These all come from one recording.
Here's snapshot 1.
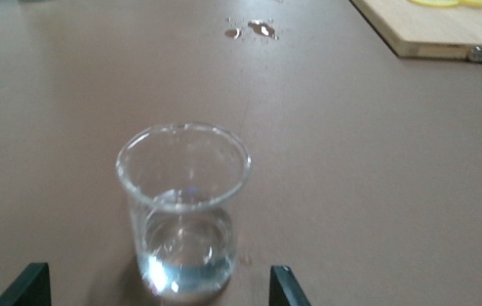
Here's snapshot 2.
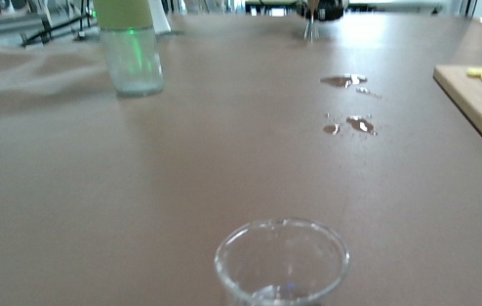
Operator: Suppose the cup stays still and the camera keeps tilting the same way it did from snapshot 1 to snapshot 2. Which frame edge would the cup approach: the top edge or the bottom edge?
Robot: the bottom edge
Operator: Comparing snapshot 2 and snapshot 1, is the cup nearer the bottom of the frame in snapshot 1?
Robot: no
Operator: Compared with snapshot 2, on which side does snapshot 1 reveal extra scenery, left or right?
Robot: right
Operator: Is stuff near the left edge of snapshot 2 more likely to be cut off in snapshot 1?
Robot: yes
